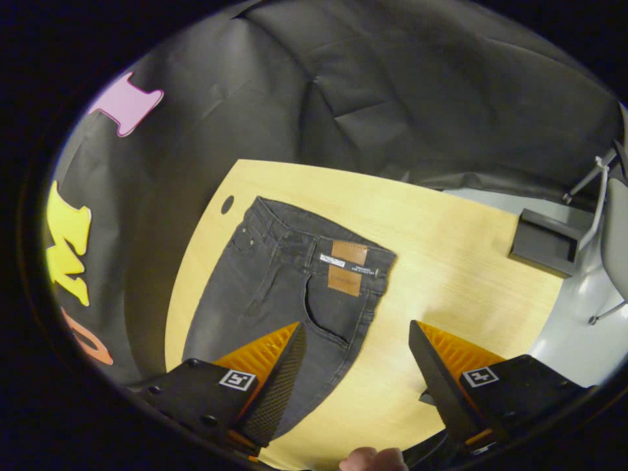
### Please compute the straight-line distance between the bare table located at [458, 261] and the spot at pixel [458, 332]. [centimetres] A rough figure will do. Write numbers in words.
eight centimetres

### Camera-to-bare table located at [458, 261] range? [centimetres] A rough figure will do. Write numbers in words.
seventeen centimetres

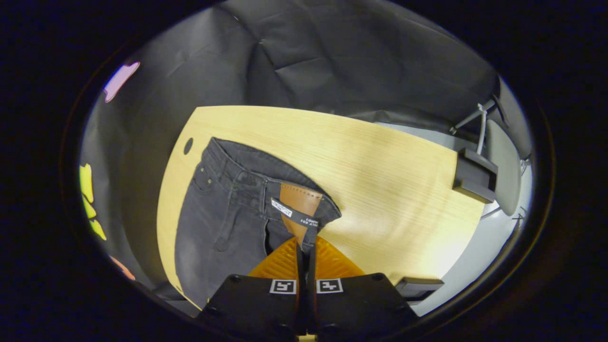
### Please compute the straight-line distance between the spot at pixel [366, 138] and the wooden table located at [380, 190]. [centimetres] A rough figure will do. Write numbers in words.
seven centimetres

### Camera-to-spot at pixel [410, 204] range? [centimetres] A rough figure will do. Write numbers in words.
fourteen centimetres

